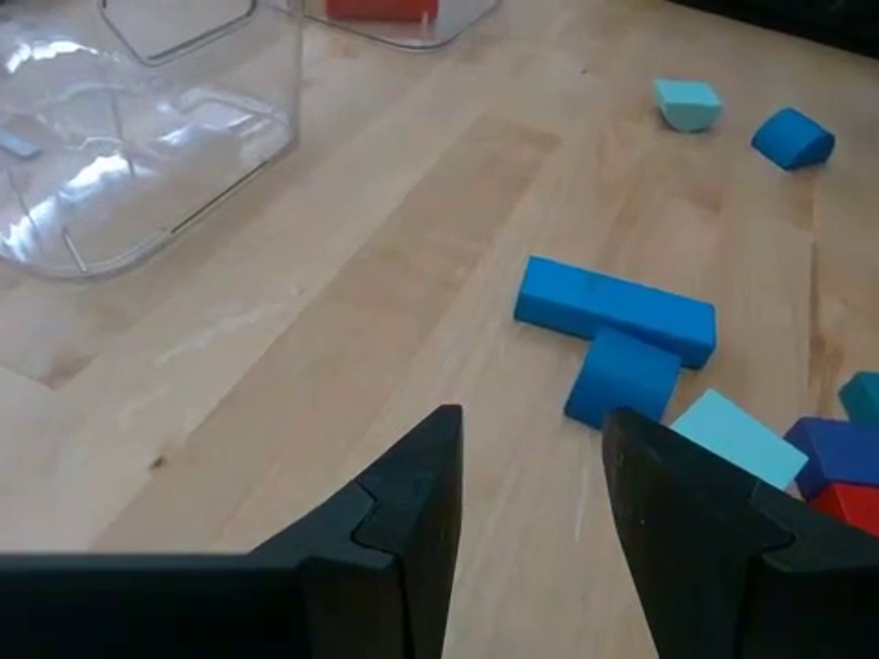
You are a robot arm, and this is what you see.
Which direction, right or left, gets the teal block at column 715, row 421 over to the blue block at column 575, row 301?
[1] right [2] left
2
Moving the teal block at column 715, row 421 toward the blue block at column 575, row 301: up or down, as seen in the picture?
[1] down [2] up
2
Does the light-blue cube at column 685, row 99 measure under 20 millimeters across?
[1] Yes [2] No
2
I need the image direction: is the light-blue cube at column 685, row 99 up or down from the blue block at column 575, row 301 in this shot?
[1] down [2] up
2
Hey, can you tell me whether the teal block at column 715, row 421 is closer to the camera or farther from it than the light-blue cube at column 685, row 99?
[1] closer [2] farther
1
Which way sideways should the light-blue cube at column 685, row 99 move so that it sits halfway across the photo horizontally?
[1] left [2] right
1
